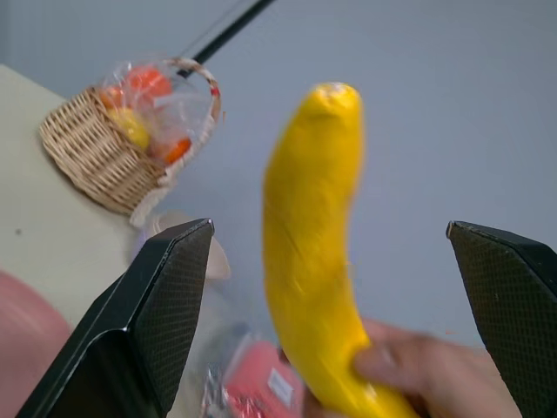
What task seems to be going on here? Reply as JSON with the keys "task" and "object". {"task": "a person's hand is holding an object up in front of the gripper, perhaps to hand it over", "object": "yellow banana-shaped item"}
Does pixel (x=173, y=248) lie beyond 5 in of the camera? Nope
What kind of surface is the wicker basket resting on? A cream-coloured tabletop
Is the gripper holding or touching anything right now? No, its two black jaws are open and don't appear to be gripping anything.
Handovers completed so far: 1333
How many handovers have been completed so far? 1333 handovers
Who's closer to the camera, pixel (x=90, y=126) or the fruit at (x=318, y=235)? The fruit at (x=318, y=235) is closest.
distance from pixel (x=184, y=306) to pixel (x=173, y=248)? Around 0.6 in.
